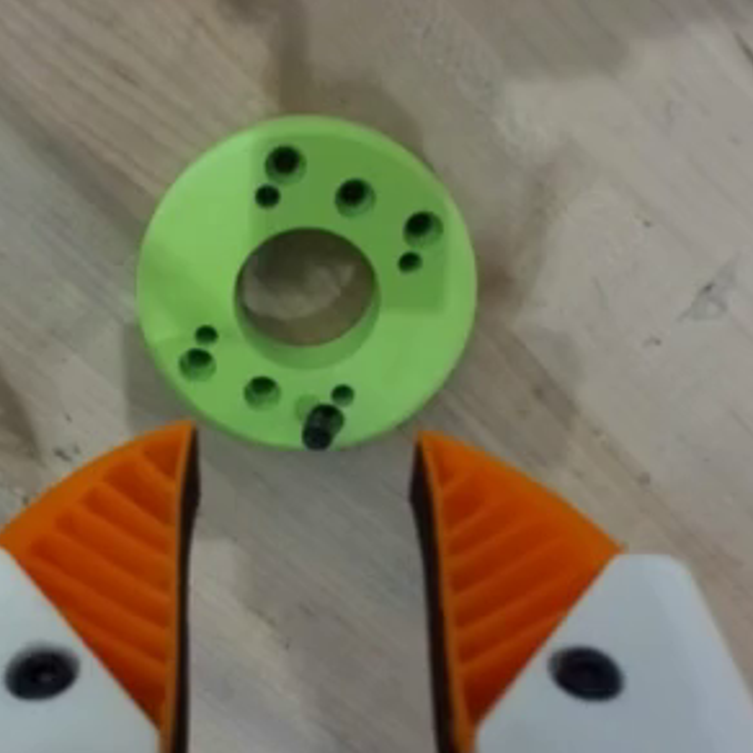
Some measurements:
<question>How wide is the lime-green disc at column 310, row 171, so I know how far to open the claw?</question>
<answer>8.6 centimetres</answer>
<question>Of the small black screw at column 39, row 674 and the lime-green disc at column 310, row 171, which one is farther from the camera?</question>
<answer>the lime-green disc</answer>
